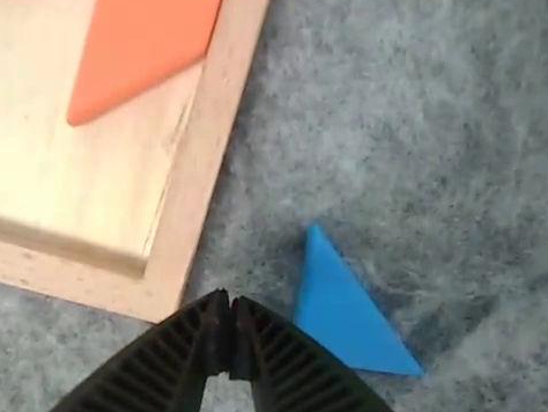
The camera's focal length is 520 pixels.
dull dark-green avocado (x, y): No dull dark-green avocado in this image.
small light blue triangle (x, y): column 345, row 314
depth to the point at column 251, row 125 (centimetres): 12.9
